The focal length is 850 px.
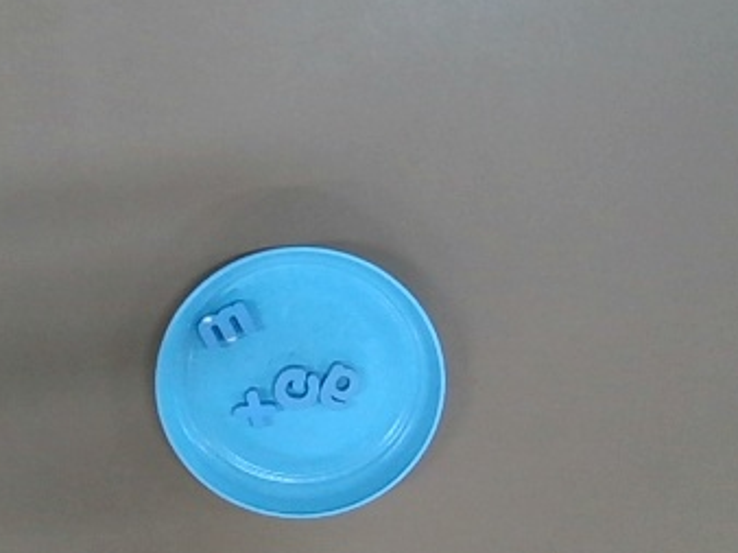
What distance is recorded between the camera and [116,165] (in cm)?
55.3

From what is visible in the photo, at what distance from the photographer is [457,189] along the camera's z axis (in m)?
0.577

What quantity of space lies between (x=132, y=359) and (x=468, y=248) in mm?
247

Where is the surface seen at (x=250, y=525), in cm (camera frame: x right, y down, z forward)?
(-8.9, 18.5, 62.4)

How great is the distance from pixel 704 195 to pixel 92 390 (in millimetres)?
446

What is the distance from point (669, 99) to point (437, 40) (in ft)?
0.527

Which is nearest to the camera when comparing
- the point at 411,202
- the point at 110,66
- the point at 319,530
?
the point at 110,66

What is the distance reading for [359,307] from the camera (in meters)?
0.584

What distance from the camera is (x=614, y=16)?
1.827 ft

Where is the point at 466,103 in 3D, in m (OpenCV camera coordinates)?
(0.063, -0.114, 0.563)

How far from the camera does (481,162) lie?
57.3 cm

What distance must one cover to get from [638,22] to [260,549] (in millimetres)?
456

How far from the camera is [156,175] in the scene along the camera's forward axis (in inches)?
21.93

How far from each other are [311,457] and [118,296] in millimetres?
179

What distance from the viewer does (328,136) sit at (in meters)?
0.560

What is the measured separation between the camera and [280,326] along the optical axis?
0.584 metres

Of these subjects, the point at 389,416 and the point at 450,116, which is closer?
the point at 450,116

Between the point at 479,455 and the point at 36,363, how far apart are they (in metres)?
0.325

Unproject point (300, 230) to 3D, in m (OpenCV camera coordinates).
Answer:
(-0.047, -0.031, 0.574)

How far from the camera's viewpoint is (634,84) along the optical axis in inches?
22.40

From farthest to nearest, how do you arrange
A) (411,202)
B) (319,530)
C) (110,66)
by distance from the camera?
(319,530), (411,202), (110,66)

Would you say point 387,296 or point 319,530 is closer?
point 387,296

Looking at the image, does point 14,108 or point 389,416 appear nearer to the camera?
point 14,108
